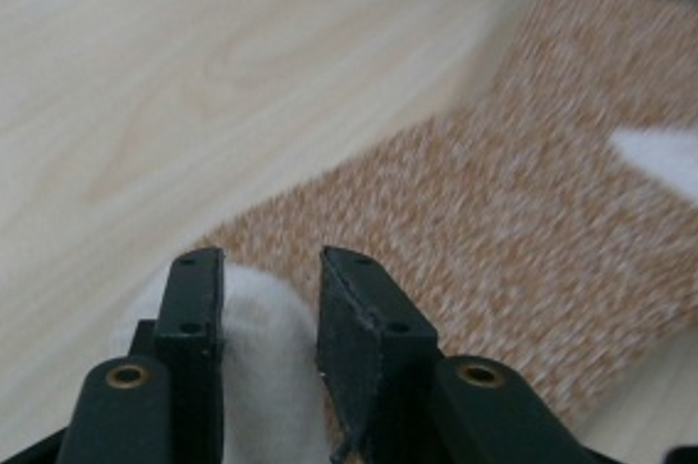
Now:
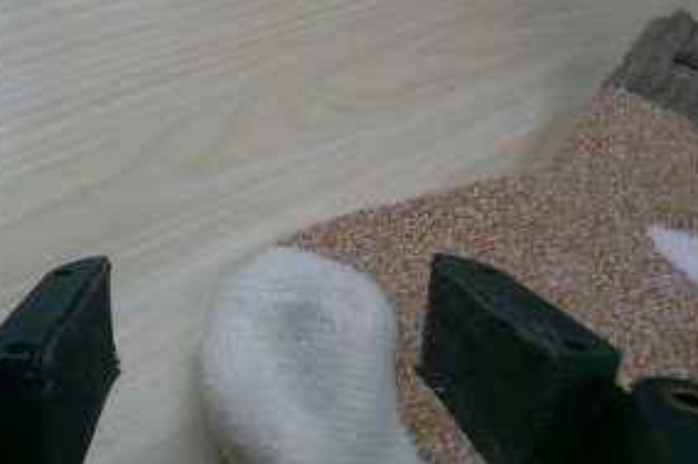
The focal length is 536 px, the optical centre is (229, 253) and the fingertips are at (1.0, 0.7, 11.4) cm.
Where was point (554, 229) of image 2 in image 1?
[496, 167]
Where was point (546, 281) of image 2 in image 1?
[494, 233]
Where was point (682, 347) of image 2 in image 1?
[664, 277]
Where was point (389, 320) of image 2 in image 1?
[297, 314]
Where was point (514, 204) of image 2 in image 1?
[445, 149]
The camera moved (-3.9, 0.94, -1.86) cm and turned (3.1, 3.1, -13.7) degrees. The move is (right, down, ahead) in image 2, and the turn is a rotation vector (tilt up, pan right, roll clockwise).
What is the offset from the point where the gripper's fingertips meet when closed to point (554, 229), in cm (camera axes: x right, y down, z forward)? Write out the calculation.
Match in image 1: (496, 167)
Lens distortion: small
Corrected for the turn = (496, 167) rotated by (-3.1, -3.1, 13.7) degrees = (469, 258)
Shift in x = 469 - 554 = -85 px
Pixels from centre = 469 - 229 = 240 px
Depth = (focal length · move right - pixels from centre · move ahead) / shift = (536 · (-3.9) - 240 · (-1.86)) / (-85) = (-2090.4 - (-446.4)) / (-85) = -1644 / (-85) = 19.3 cm
Right of the camera = (x - centre x) · depth / focal length = (554 - 229) · 19.3 / 536 = 11.7 cm
Down from the camera = (y - centre y) · depth / focal length = (229 - 253) · 19.3 / 536 = -0.9 cm
From the fingertips = (right, down, depth) - fingertips = (11.7, -0.9, 19.3) - (1.0, 0.7, 11.4) = (10.7, -1.6, 7.9) cm
Would closing now pinch that exact spot? no
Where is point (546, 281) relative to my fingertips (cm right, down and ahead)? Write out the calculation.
Match in image 1: (494, 233)
Lens distortion: small
Corrected for the turn = (494, 233) rotated by (-3.1, -3.1, 13.7) degrees = (454, 320)
Shift in x = 454 - 546 = -92 px
Pixels from centre = 454 - 229 = 225 px
Depth = (focal length · move right - pixels from centre · move ahead) / shift = (536 · (-3.9) - 225 · (-1.86)) / (-92) = (-2090.4 - (-418.5)) / (-92) = -1671.9 / (-92) = 18.2 cm
Right of the camera = (x - centre x) · depth / focal length = (546 - 229) · 18.2 / 536 = 10.8 cm
Down from the camera = (y - centre y) · depth / focal length = (281 - 253) · 18.2 / 536 = 1.0 cm
From the fingertips = (right, down, depth) - fingertips = (10.8, 1.0, 18.2) - (1.0, 0.7, 11.4) = (9.8, 0.3, 6.8) cm
Would closing now pinch that exact spot? no
